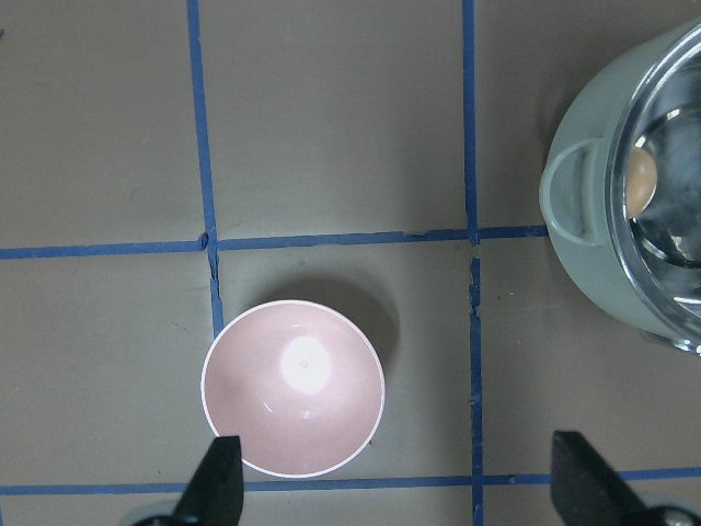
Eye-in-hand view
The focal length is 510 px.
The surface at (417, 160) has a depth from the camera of 454 millimetres.
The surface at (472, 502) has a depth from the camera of 491 millimetres.
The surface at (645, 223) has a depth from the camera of 414 millimetres.
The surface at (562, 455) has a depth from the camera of 138 millimetres.
